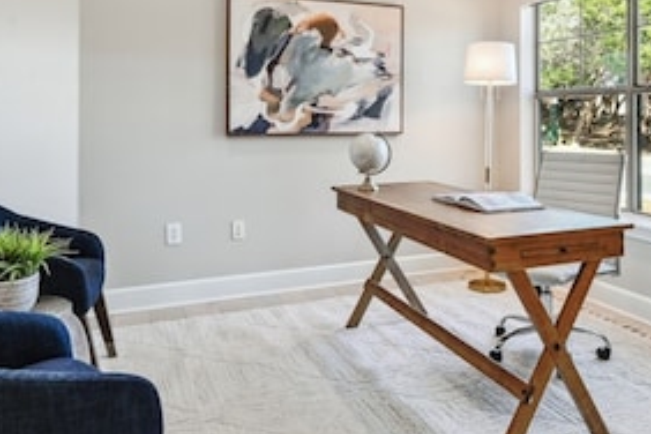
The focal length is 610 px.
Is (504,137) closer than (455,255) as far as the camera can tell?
No

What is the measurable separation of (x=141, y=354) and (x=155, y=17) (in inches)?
72.5

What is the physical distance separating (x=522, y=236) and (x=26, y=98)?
2.53 m

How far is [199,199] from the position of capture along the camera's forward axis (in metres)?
3.81

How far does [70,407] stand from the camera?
134cm

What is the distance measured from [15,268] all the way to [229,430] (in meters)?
0.94

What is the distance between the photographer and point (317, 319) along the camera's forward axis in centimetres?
353

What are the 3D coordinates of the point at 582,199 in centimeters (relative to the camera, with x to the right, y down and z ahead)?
(124, -9, 282)

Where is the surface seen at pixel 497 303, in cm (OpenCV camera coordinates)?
(104, 49, 369)

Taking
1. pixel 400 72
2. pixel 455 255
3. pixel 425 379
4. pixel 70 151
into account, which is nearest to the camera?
pixel 455 255

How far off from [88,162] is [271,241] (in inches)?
45.7

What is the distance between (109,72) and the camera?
11.5 feet

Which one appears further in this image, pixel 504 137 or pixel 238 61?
pixel 504 137

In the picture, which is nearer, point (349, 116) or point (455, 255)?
point (455, 255)

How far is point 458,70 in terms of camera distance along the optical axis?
4293 mm

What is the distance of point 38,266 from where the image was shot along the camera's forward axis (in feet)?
7.74

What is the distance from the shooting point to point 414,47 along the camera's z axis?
4131mm

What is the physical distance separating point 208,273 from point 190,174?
610 mm

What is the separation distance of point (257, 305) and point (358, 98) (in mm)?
1451

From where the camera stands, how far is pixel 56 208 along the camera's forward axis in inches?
134

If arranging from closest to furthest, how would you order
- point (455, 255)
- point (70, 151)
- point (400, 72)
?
1. point (455, 255)
2. point (70, 151)
3. point (400, 72)

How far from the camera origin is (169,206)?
3.75 metres

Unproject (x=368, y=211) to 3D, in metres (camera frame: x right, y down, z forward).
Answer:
(0.22, -0.05, 2.94)
